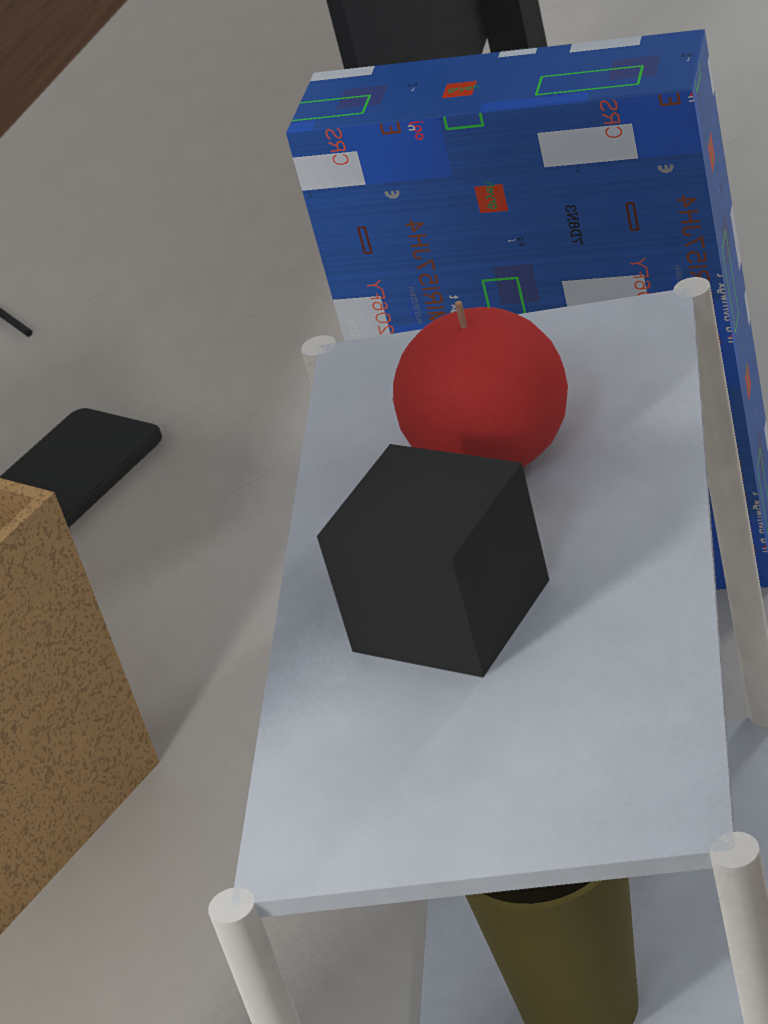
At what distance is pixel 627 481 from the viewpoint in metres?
0.835

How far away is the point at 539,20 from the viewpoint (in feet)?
4.950

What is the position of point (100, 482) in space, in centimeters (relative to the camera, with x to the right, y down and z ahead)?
(-16.4, -1.7, 133.7)

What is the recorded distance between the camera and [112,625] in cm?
124.1

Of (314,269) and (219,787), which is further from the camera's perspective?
(314,269)

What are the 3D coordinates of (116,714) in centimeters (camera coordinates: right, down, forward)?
(-12.8, 9.7, 111.0)

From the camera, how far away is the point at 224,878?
1.070 m

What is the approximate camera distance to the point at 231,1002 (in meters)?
1.008

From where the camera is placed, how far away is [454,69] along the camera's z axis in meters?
1.046

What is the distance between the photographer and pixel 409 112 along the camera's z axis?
1023mm

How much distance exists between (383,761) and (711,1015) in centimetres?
26.1

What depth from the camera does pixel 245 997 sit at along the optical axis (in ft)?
2.388

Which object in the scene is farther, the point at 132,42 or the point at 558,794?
the point at 132,42

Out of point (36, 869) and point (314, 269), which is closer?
point (36, 869)

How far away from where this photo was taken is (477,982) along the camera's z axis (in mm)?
977

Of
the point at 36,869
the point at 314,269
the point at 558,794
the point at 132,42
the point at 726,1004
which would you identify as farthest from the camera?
the point at 132,42

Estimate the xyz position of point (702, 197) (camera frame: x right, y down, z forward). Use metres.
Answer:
(0.139, -0.137, 1.013)

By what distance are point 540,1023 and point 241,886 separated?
0.827 feet

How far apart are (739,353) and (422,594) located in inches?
14.43

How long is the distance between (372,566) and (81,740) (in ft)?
1.222

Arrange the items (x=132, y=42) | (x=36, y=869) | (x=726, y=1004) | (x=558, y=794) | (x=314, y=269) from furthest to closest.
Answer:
(x=132, y=42), (x=314, y=269), (x=36, y=869), (x=726, y=1004), (x=558, y=794)

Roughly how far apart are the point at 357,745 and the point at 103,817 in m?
0.390

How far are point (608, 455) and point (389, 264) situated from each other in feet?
0.823
